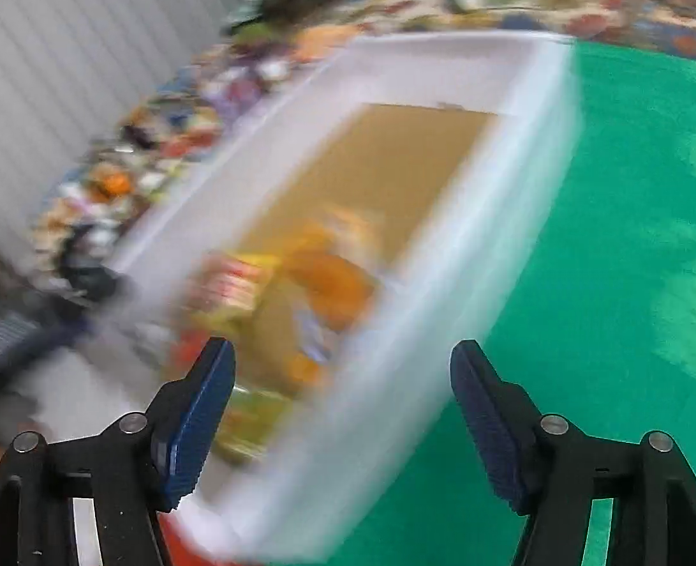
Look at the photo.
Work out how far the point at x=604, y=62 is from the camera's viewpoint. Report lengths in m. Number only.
0.376
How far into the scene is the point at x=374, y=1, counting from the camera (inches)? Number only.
44.1
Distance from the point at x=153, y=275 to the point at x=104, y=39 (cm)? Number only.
273.6
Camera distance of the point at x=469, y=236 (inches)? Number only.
8.3
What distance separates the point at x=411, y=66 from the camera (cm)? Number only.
41.0
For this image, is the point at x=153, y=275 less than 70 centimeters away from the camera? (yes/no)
Yes.
